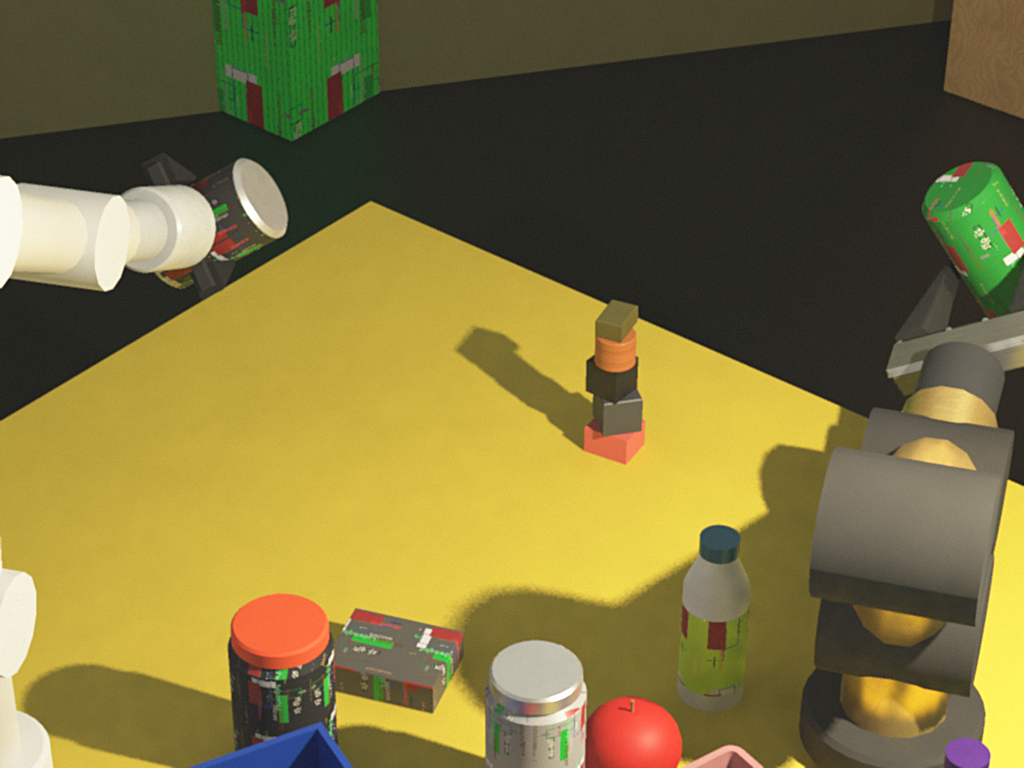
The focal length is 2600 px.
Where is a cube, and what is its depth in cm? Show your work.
Location: (610, 381)
Opposite edges: (586, 378), (637, 380)
Size in pixels = √((637 − 586)² + (380 − 378)²) = 51 px
Actual size ≈ 4.3 cm
Depth = focal length × actual size / size in pixels = 2600 × 4.3 / 51 = 219.2 cm
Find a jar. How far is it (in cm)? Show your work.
Location: (535, 708)
Opposite edges: (485, 704), (585, 704)
Size in pixels = 585 − 485 = 100 px
Actual size ≈ 6.9 cm
Depth = focal length × actual size / size in pixels = 2600 × 6.9 / 100 = 179.4 cm
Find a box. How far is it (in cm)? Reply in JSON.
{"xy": [396, 659], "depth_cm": 195.2}
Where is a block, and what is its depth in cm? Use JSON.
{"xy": [616, 321], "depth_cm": 213.4}
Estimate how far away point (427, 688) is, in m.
1.927
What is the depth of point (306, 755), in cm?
180.3
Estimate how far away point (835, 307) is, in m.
3.874
